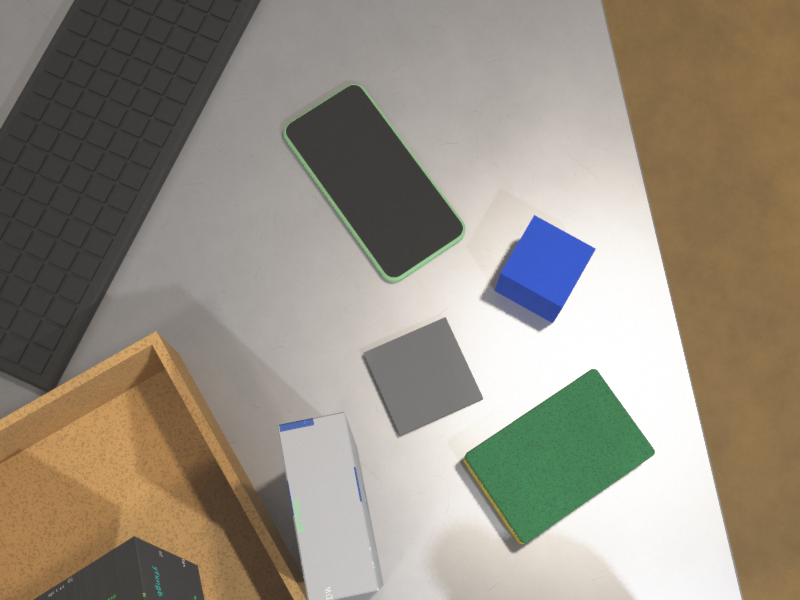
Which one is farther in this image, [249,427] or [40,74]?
[40,74]

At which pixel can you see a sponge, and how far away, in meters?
(558, 456), 0.753 meters

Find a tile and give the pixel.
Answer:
[423,376]

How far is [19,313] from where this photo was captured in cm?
79.0

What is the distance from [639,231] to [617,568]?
0.248 metres

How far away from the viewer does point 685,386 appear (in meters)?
0.791

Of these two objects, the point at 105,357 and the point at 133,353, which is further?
the point at 105,357

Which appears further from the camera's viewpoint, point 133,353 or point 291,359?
point 291,359

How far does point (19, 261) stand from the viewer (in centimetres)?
79.9

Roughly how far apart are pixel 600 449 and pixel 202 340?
0.297 metres

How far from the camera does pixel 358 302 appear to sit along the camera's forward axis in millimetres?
806

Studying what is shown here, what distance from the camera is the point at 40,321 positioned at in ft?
2.581

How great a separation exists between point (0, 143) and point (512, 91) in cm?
39.3

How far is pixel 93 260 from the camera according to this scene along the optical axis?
0.796m

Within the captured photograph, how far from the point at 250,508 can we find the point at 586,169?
14.17 inches

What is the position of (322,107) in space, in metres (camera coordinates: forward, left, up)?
(0.835, 0.060, 0.148)

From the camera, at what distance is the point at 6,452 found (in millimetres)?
758

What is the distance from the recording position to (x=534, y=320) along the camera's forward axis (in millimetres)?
803

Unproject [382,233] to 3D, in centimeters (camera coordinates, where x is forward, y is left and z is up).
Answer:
(81.0, 1.3, 5.0)
